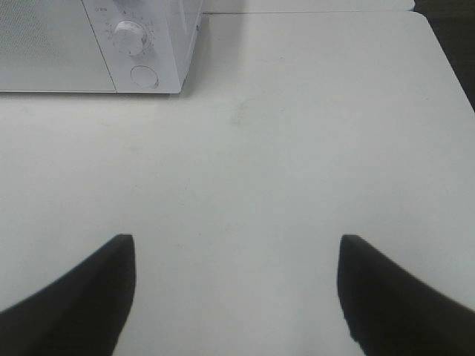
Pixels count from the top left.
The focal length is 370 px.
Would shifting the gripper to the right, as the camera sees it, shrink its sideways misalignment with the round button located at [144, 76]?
No.

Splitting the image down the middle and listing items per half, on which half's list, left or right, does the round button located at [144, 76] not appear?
Right.

